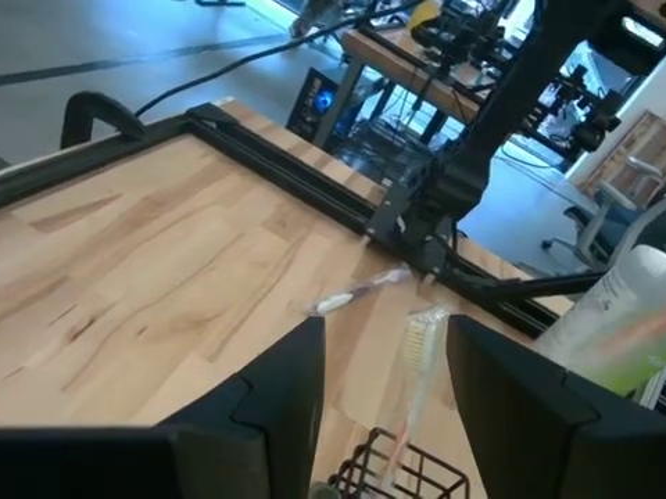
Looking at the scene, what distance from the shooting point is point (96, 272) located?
1.373 feet

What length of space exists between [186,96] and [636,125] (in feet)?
12.995

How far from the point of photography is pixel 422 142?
3.043 metres

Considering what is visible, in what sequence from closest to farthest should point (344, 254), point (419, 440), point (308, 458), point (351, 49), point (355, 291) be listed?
1. point (308, 458)
2. point (419, 440)
3. point (355, 291)
4. point (344, 254)
5. point (351, 49)

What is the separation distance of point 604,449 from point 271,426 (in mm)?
41

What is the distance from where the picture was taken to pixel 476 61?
186.2cm

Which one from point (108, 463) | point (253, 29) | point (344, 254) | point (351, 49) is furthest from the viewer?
point (253, 29)

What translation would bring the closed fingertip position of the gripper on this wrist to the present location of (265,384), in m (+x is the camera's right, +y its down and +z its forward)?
(-0.025, 0.001, -0.039)

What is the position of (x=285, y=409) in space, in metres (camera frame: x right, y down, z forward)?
(-0.007, 0.023, 0.064)

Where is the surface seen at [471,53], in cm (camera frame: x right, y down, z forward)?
(56.1, -79.6, 179.9)

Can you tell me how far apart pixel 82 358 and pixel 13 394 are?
0.049m

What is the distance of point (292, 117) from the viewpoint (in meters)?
2.593

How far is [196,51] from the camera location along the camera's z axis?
330.9 cm

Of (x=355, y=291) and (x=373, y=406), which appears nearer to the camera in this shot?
(x=373, y=406)

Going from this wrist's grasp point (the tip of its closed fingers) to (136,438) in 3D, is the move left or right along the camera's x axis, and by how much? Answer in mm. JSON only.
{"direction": "left", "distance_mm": 30}

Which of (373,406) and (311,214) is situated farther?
(311,214)

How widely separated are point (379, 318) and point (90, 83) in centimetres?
243.3

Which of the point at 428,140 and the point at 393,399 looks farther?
the point at 428,140

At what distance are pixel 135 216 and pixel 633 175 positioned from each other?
14.779ft

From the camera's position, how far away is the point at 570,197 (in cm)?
424.0

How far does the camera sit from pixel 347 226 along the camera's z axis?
664 mm

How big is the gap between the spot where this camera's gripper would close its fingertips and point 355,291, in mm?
440

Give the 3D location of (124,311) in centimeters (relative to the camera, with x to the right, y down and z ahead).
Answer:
(-18.3, 5.4, 40.0)

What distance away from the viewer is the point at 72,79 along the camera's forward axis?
231.5 centimetres

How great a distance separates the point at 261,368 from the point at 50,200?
47.5 centimetres

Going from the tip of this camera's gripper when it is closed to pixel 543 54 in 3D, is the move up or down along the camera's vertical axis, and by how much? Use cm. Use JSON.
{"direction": "up", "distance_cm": 23.3}

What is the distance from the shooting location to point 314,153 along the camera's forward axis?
808 millimetres
